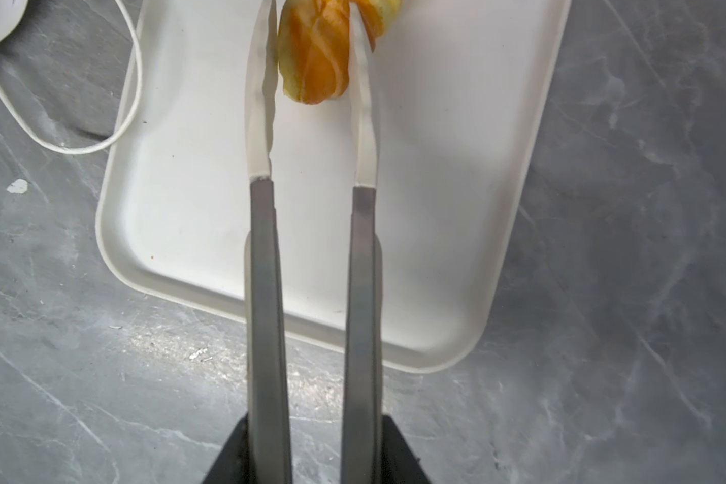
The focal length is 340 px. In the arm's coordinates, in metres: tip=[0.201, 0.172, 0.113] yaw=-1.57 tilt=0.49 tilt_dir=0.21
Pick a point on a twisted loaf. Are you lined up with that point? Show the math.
Twisted loaf: pixel (336, 34)
Going straight down, the gripper lands at: (310, 433)
Gap right in the picture ≈ 0.006 m
Gap up in the picture ≈ 0.134 m
Picture right, in the arm's axes = (cos(yaw), sin(yaw)) = (cos(-1.57), sin(-1.57)) = (0.001, -1.000)
Picture up, in the arm's axes = (-sin(yaw), cos(yaw)) = (1.000, 0.001)
Move = gap right · picture right + gap up · picture up = 0.006 · (0.001, -1.000) + 0.134 · (1.000, 0.001) = (0.134, -0.006) m
Target = tip + move = (0.201, 0.172) + (0.134, -0.006) = (0.335, 0.166) m
Length of the move = √(0.134² + (-0.006)²) = 0.134 m
Lined up (within 0.02 m)? 0.134 ≥ 0.02, so no
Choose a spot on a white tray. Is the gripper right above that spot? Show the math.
White tray: pixel (171, 208)
Going straight down, the gripper lands at: (310, 433)
Gap right in the picture ≈ -0.093 m
Gap up in the picture ≈ 0.068 m
Picture right, in the arm's axes = (cos(yaw), sin(yaw)) = (cos(-1.57), sin(-1.57)) = (0.001, -1.000)
Picture up, in the arm's axes = (-sin(yaw), cos(yaw)) = (1.000, 0.001)
Move = gap right · picture right + gap up · picture up = -0.093 · (0.001, -1.000) + 0.068 · (1.000, 0.001) = (0.068, 0.093) m
Target = tip + move = (0.201, 0.172) + (0.068, 0.093) = (0.269, 0.265) m
Length of the move = √(0.068² + 0.093²) = 0.115 m
Lined up (within 0.02 m)? 0.115 ≥ 0.02, so no
